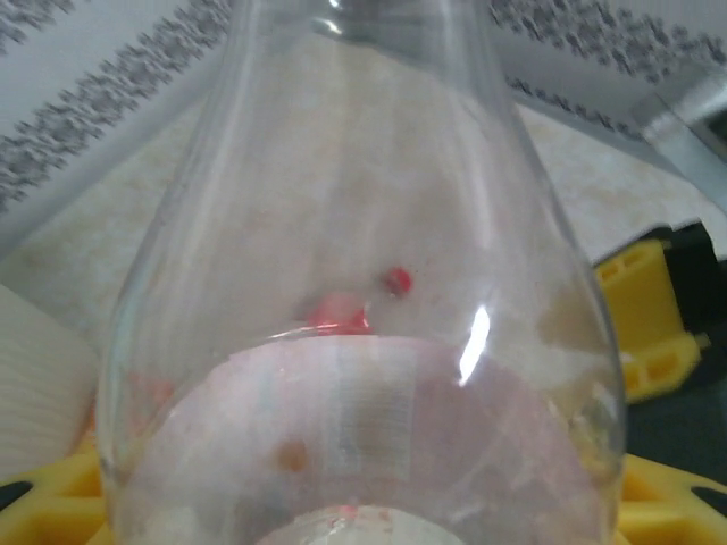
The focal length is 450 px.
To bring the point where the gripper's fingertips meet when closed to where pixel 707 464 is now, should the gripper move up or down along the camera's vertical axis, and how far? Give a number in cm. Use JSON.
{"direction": "down", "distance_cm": 2.0}

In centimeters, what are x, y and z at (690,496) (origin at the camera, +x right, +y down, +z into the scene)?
(4.6, 3.1, 6.1)

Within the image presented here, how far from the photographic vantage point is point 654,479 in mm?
66

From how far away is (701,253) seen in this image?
6.86 inches

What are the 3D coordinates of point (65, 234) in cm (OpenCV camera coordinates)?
(-36.0, -5.2, 54.9)

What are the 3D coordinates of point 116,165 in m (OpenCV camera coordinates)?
(-0.321, -0.149, 0.595)

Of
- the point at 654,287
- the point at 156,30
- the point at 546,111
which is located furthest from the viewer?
the point at 546,111

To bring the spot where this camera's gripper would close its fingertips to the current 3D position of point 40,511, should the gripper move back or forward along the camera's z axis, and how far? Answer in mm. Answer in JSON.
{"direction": "back", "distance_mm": 36}

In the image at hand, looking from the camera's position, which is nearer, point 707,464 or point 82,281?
point 707,464

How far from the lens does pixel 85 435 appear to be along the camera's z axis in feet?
1.262

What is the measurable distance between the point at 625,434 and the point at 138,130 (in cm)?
65.8

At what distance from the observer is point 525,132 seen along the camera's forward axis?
56.2 centimetres

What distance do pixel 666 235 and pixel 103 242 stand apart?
1.841ft

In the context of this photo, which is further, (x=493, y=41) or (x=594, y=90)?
(x=493, y=41)

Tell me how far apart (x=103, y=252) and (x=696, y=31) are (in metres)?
0.698

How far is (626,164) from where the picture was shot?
1.717 feet

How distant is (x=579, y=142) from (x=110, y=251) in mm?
584

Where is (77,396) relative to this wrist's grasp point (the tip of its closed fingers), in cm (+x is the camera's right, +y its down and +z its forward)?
(-24.6, 7.2, 29.7)

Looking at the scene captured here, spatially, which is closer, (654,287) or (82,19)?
(654,287)

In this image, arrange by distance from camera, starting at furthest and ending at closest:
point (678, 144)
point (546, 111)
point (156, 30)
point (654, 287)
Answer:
point (546, 111)
point (156, 30)
point (654, 287)
point (678, 144)

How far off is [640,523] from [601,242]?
0.484 meters

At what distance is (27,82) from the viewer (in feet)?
1.575

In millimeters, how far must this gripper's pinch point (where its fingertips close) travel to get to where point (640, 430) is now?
94

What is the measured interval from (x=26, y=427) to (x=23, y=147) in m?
0.346

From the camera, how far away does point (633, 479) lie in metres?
0.067

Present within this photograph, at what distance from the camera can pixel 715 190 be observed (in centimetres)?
12.4

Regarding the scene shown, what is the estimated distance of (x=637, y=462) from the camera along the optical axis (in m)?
0.071
